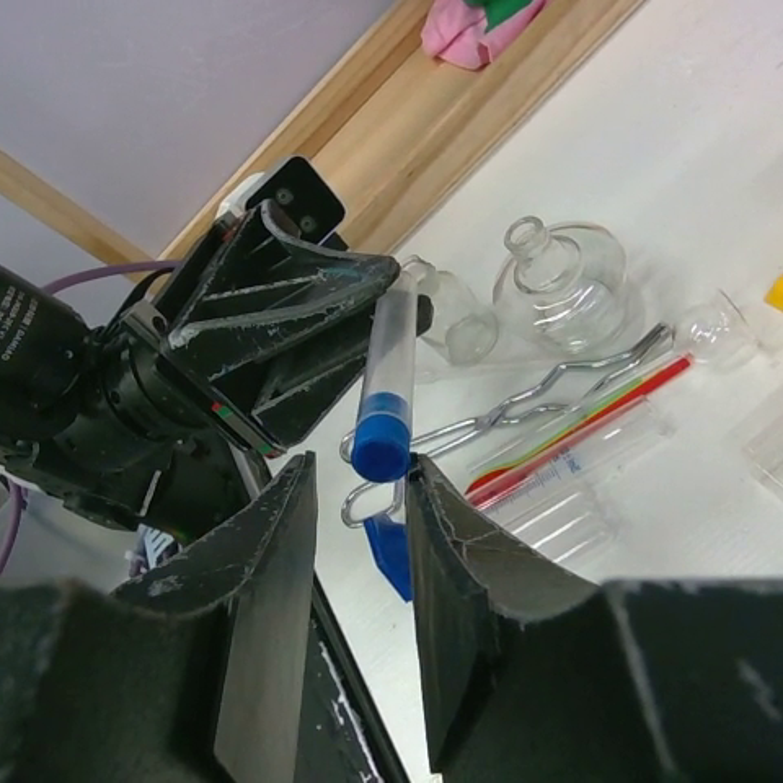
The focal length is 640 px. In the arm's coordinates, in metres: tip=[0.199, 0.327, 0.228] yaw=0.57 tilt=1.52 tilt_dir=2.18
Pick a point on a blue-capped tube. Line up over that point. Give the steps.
Blue-capped tube: pixel (380, 457)
Where the gripper would land: (634, 652)
Error right in the image ≈ 0.011 m (as if seen from straight overhead; perspective puts the point's pixel left of the landing spot)
Error up in the image ≈ -0.006 m (as if seen from straight overhead; perspective puts the point's pixel above the landing spot)
Image right, in the arm's axes = (cos(yaw), sin(yaw)) = (cos(0.57), sin(0.57)) = (0.842, 0.540)
Image up, in the arm's axes = (-sin(yaw), cos(yaw)) = (-0.540, 0.842)
Move = error right × image right + error up × image up = 0.011 × (0.842, 0.540) + (-0.006) × (-0.540, 0.842) = (0.013, 0.001) m
New position = tip + move = (0.199, 0.327) + (0.013, 0.001) = (0.212, 0.328) m
Length of the move = √(0.013² + 0.001²) = 0.013 m
Lined up before moving (within 0.02 m)? 0.013 < 0.02, so yes
